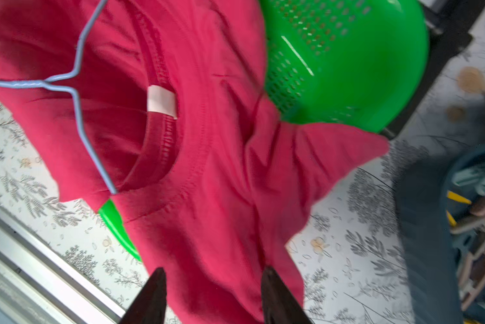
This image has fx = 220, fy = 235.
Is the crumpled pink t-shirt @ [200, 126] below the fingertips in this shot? No.
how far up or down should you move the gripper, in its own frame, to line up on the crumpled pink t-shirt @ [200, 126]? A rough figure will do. The gripper should go 1 in up.
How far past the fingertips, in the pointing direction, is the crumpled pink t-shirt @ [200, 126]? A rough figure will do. That'd be 4 in.
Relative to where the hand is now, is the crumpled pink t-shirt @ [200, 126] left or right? Pretty sure it's left.
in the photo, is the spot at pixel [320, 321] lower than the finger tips Yes.
